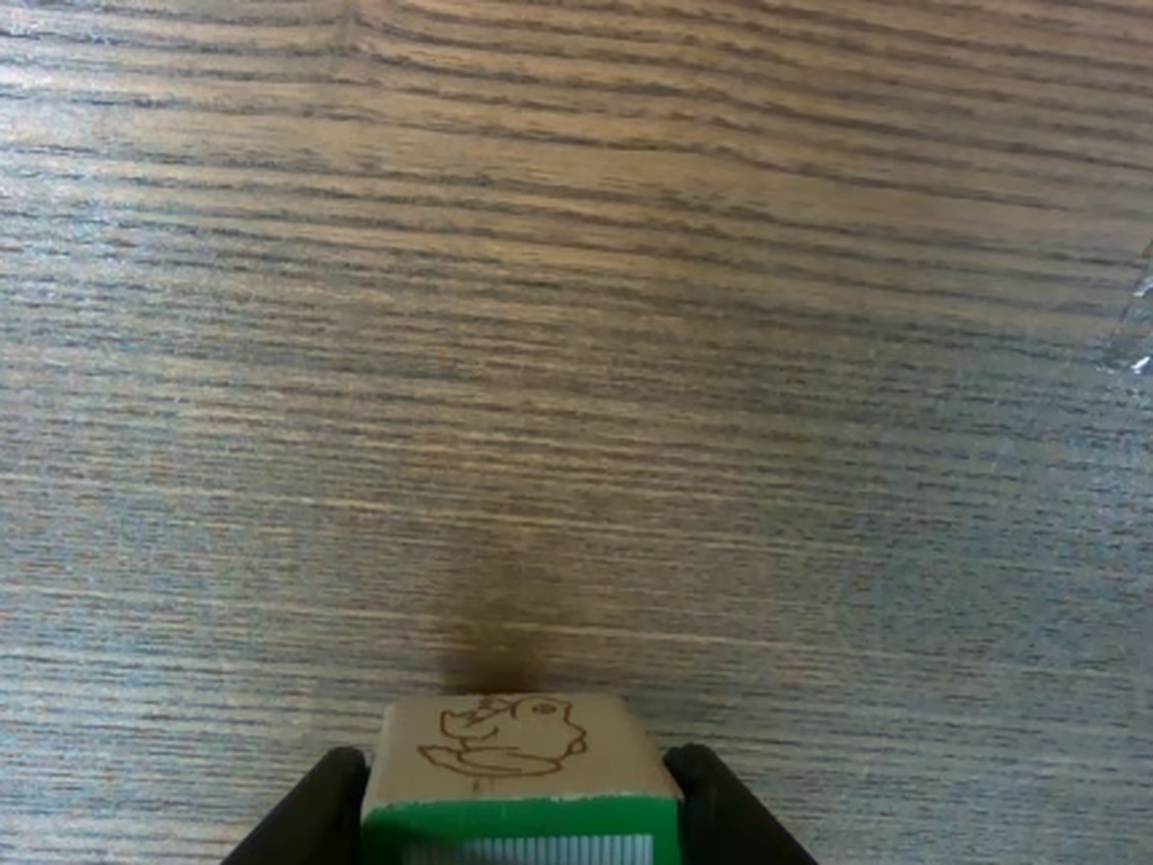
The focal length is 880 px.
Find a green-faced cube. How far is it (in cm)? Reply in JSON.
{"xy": [517, 815], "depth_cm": 7.8}
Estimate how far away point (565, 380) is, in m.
0.109
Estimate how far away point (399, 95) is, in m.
0.101
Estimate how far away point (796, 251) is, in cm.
10.7
